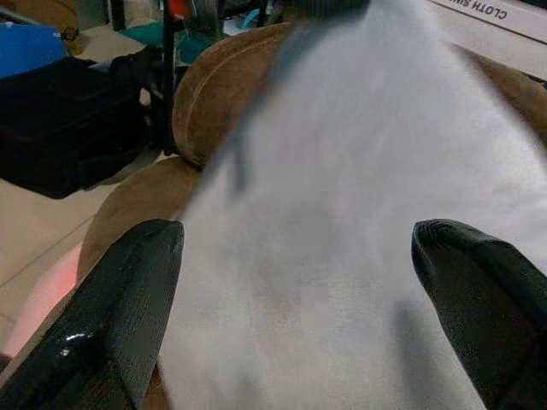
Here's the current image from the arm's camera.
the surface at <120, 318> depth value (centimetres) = 6.4
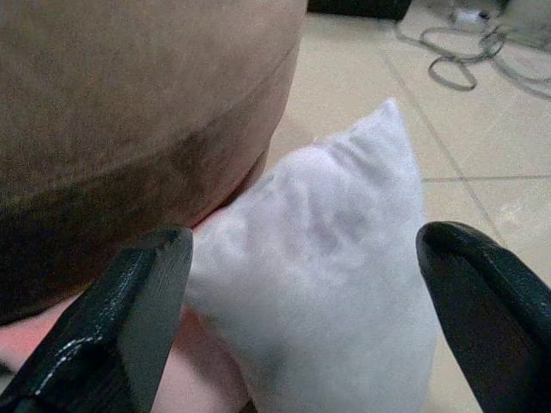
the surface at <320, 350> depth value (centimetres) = 24.6
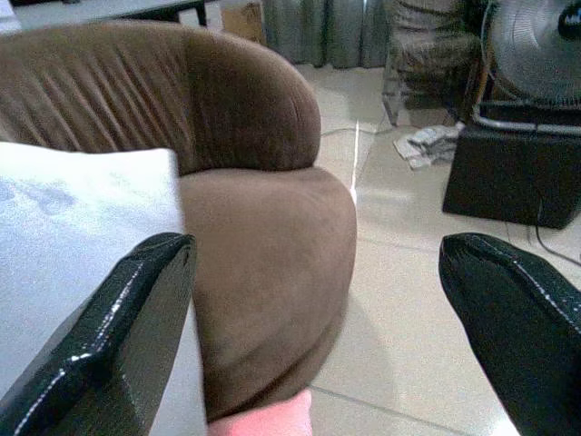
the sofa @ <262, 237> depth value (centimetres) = 65.8
